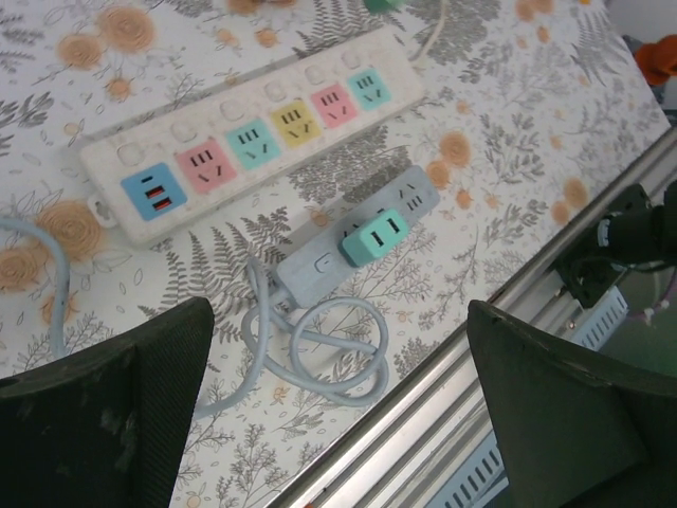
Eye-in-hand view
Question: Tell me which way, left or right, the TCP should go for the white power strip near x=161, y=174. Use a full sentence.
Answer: To center on the white power strip near x=161, y=174, the arm must translate left.

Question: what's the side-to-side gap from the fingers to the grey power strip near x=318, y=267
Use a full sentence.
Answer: The left/right gap between the gripper fingers and the grey power strip near x=318, y=267 measures 1.5 cm left.

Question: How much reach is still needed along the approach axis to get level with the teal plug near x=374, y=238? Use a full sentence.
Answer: The teal plug near x=374, y=238 lies ahead of the gripper tips, along the gripper axis, by 12.8 cm.

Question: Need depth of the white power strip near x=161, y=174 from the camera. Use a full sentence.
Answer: The white power strip near x=161, y=174 is at a depth of 29.9 cm.

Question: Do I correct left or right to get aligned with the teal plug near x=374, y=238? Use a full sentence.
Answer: To center on the teal plug near x=374, y=238, the arm must translate right.

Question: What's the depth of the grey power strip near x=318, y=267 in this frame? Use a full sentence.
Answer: The distance between the lens and the grey power strip near x=318, y=267 is 33.4 cm.

